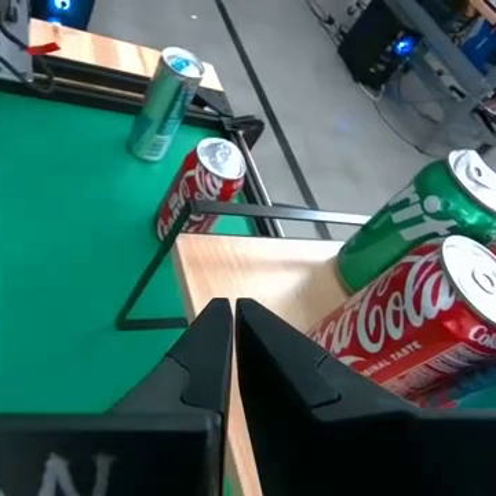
Q1. Would a left-to-right scan of this photo reach the silver-topped can at [175, 83] before the red Coca-Cola can at [438, 317]?
A1. Yes.

Q2. If the rule is 'grab the silver-topped can at [175, 83] unless it is farther from the camera than the red Coca-Cola can at [438, 317]', should the silver-topped can at [175, 83] be grabbed?
A2. No.

Q3. With the camera looking straight north, which compass direction, west or east, leads from the silver-topped can at [175, 83] toward the red Coca-Cola can at [438, 317]?
A3. East.

